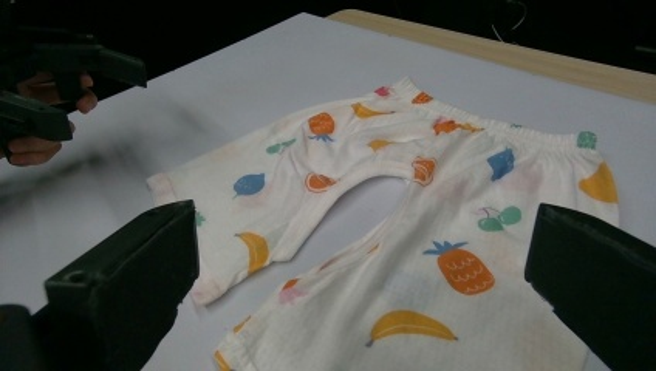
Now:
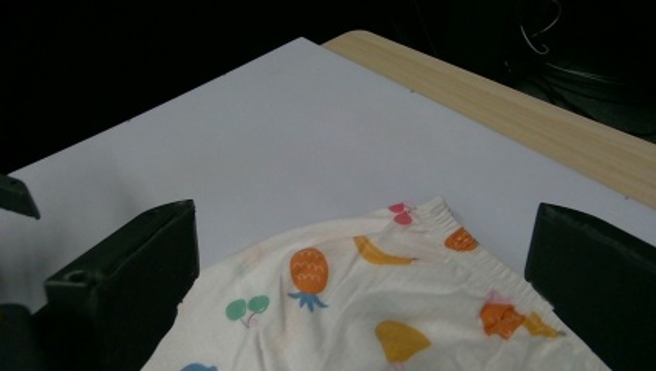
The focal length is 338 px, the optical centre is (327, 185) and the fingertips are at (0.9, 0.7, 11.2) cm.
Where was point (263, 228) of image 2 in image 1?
[287, 111]
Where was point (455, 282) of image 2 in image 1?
[418, 117]
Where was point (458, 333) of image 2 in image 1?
[419, 137]
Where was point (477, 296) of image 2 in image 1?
[431, 120]
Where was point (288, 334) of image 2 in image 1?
[310, 154]
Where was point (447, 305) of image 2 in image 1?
[413, 127]
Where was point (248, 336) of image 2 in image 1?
[283, 157]
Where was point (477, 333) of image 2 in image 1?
[430, 134]
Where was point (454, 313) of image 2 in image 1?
[417, 129]
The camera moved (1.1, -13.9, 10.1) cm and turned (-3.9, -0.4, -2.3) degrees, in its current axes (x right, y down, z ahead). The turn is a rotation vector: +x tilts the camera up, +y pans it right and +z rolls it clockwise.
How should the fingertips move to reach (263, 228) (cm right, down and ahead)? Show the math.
Match in image 1: (287, 111)
Lens distortion: small
Without the rotation = (287, 111) rotated by (3.9, 0.4, 2.3) degrees = (292, 85)
Disparity in y = 85 - 228 = -143 px
Pixels from centre = 85 - 185 = -100 px
Depth = (focal length * move down - pixels from centre * move ahead) / disparity = (338 * (-13.9) - (-100) * 10.1) / (-143) = (-4698.2 - (-1010)) / (-143) = -3688.2 / (-143) = 25.8 cm
Right of the camera = (x - centre x) * depth / focal length = (263 - 327) * 25.8 / 338 = -4.9 cm
Down from the camera = (y - centre y) * depth / focal length = (228 - 185) * 25.8 / 338 = 3.3 cm
From the fingertips = (right, down, depth) - fingertips = (-4.9, 3.3, 25.8) - (0.9, 0.7, 11.2) = (-5.8, 2.6, 14.6) cm
Between the fingers? no
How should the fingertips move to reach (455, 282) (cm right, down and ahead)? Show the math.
Match in image 1: (418, 117)
Lens distortion: small
Without the rotation = (418, 117) rotated by (3.9, 0.4, 2.3) degrees = (425, 96)
Disparity in y = 96 - 282 = -186 px
Pixels from centre = 96 - 185 = -89 px
Depth = (focal length * move down - pixels from centre * move ahead) / disparity = (338 * (-13.9) - (-89) * 10.1) / (-186) = (-4698.2 - (-898.9)) / (-186) = -3799.3 / (-186) = 20.4 cm
Right of the camera = (x - centre x) * depth / focal length = (455 - 327) * 20.4 / 338 = 7.7 cm
Down from the camera = (y - centre y) * depth / focal length = (282 - 185) * 20.4 / 338 = 5.9 cm
From the fingertips = (right, down, depth) - fingertips = (7.7, 5.9, 20.4) - (0.9, 0.7, 11.2) = (6.8, 5.2, 9.2) cm
Between the fingers? no
